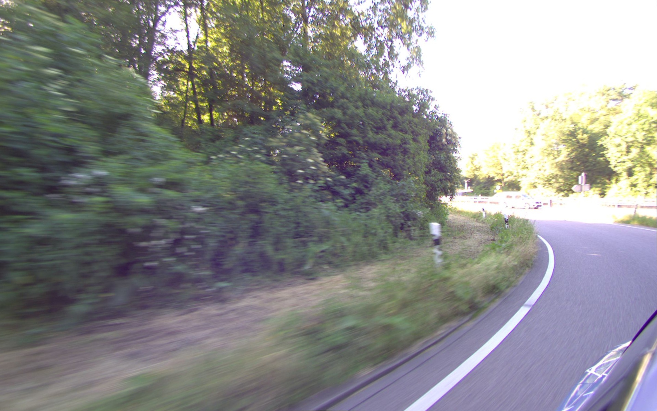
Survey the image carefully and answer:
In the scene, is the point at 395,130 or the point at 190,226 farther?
the point at 395,130

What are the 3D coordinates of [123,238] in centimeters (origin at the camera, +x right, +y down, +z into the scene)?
(-311, 55, 526)

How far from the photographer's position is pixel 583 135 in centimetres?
6495

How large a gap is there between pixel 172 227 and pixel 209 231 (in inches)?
58.9

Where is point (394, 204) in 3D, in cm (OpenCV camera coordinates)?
(252, 11, 1220)

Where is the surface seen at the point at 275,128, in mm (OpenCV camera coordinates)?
(-1935, -2809, 13687)

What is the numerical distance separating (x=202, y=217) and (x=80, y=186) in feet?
6.20

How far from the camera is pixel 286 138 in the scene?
1050cm

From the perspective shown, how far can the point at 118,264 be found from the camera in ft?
19.6

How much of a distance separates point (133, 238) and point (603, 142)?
80.9m

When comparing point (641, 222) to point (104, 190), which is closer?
point (104, 190)

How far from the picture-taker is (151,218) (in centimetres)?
528

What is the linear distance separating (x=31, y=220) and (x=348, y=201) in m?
8.47

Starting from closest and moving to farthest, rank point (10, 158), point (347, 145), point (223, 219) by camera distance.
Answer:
point (10, 158)
point (223, 219)
point (347, 145)

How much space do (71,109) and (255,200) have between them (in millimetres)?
3724

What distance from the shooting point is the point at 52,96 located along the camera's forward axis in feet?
20.3

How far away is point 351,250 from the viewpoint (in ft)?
29.0

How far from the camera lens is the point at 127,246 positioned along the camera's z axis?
5245 mm

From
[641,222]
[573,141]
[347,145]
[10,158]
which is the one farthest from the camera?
[573,141]

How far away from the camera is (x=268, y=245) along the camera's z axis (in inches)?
276

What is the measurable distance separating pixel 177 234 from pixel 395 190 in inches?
303

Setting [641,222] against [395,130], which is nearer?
[395,130]

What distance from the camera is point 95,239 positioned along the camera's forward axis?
4.84 m
